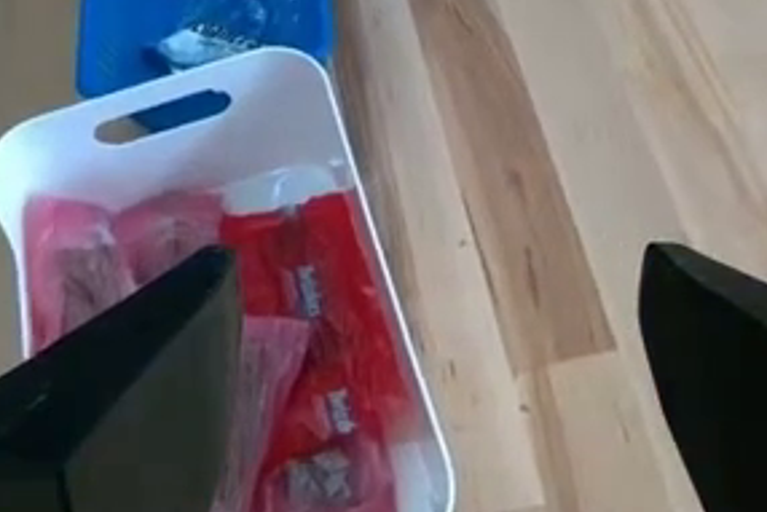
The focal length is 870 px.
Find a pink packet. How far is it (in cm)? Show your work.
Position in the image: (76, 269)
Edges: (27, 274), (126, 265)
Span in the image = sqrt((126 - 27)**2 + (274 - 265)**2) = 99 px
Real span ~ 4.3 cm
Depth = focal length * real span / span in the image = 870 * 4.3 / 99 = 37.8 cm
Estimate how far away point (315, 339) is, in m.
0.343
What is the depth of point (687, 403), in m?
0.093
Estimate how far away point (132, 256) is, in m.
0.376
